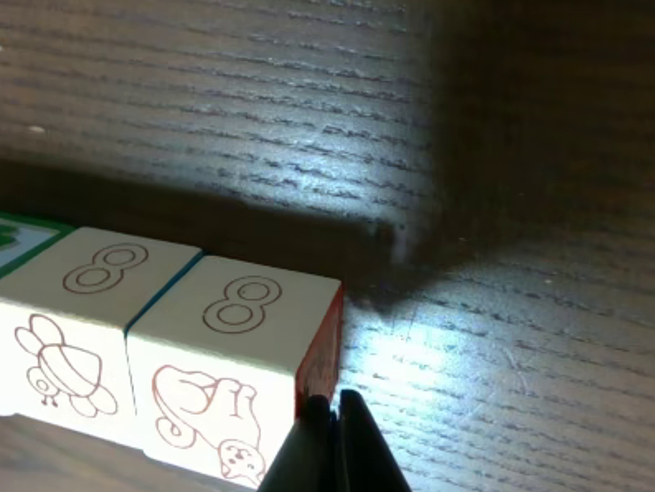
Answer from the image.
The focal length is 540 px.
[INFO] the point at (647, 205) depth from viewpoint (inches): 3.3
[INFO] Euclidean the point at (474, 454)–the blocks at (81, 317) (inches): 3.3
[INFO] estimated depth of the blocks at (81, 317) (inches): 3.4
